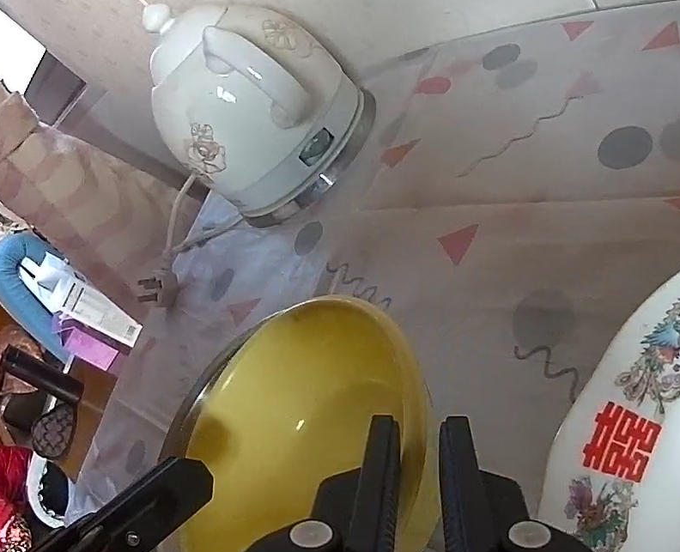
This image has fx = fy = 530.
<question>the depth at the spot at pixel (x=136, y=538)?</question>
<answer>Close to 5.9 inches.</answer>
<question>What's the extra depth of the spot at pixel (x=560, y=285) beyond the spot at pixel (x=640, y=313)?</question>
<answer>By about 3.3 inches.</answer>
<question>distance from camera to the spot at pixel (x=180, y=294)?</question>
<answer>The spot at pixel (x=180, y=294) sits about 19.7 inches away.</answer>
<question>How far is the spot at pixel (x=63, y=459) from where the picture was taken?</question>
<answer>Close to 40.6 inches.</answer>
